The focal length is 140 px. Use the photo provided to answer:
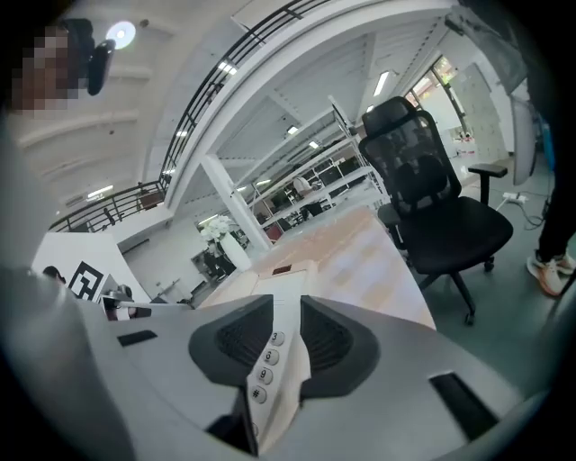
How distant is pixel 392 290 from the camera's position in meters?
0.129

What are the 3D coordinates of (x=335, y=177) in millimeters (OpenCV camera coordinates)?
(858, -893, 2216)

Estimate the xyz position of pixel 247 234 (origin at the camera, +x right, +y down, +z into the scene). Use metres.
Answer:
(-0.684, 0.103, 2.369)

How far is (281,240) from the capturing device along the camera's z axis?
8.120 ft

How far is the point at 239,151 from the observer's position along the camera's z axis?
314.4 cm

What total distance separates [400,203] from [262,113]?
283.0cm

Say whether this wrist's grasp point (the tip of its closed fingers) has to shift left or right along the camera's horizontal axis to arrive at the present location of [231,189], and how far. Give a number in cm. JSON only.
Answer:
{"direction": "left", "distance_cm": 94.2}

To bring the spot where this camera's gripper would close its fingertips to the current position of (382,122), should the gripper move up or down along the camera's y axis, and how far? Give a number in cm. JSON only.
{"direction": "up", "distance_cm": 68.3}

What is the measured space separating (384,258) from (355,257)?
60mm

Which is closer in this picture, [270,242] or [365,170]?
[365,170]

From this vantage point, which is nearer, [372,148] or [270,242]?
[372,148]

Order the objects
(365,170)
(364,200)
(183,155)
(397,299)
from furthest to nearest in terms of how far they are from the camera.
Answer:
(183,155)
(364,200)
(365,170)
(397,299)

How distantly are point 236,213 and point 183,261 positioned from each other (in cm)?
362.0

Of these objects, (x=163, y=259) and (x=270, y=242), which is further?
(x=163, y=259)

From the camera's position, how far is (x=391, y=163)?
637 mm

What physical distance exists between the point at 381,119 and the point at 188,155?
9.587ft

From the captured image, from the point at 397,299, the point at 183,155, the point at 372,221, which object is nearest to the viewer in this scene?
the point at 397,299

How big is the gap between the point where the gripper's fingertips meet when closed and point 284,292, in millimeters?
60

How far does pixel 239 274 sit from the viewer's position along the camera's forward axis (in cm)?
58.1

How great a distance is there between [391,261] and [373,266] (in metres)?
0.028

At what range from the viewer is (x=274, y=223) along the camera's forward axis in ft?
9.448

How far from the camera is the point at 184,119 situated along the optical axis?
2.046 metres

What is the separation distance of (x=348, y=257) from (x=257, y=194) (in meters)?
2.728

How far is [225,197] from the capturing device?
2215 mm

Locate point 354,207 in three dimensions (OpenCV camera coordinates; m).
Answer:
(0.910, -0.285, 1.694)

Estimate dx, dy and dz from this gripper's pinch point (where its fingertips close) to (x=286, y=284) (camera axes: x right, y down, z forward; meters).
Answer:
(0.008, 0.020, 0.062)

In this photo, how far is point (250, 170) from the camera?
76.42 inches
